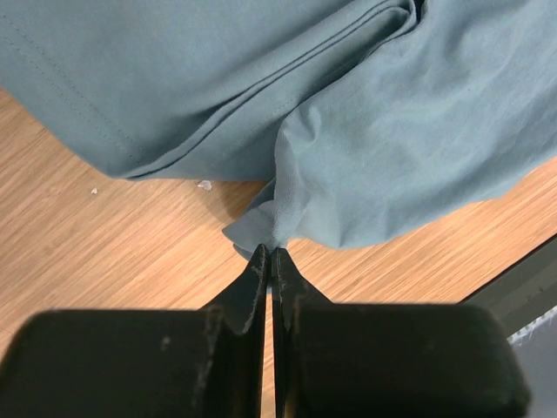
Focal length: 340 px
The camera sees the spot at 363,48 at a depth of 169 mm.
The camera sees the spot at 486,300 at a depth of 339 mm.
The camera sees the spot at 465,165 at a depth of 224 mm.
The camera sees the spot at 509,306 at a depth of 356 mm.
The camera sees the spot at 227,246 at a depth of 226 mm.
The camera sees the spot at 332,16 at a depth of 159 mm.
